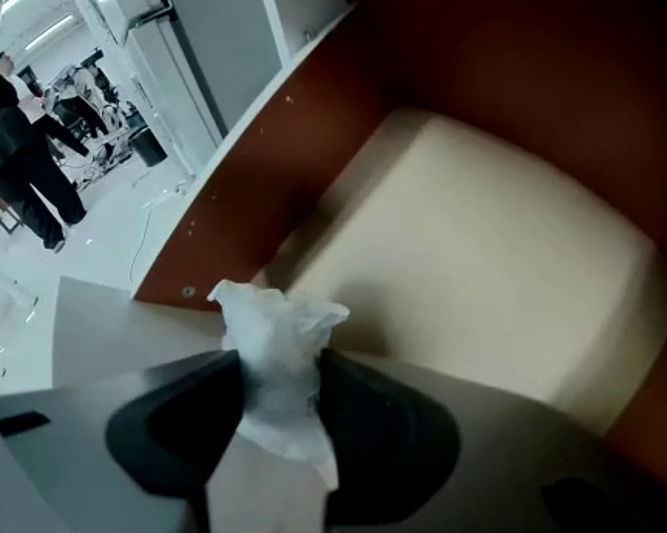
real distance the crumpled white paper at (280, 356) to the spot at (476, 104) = 0.210 metres
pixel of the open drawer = (484, 263)
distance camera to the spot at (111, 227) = 1.009 metres
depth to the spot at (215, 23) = 0.175 metres
